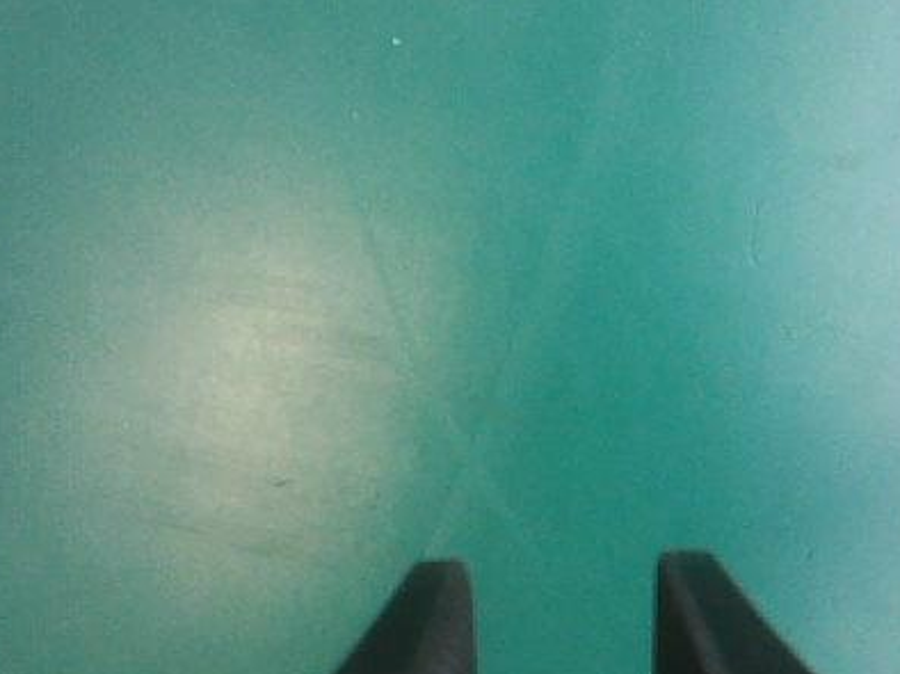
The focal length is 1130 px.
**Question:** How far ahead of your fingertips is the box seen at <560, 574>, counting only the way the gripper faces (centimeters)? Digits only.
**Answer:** 8.9

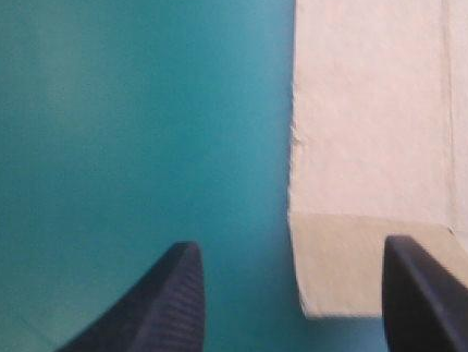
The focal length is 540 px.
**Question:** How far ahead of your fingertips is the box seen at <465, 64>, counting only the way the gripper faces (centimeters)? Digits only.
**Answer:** 23.5

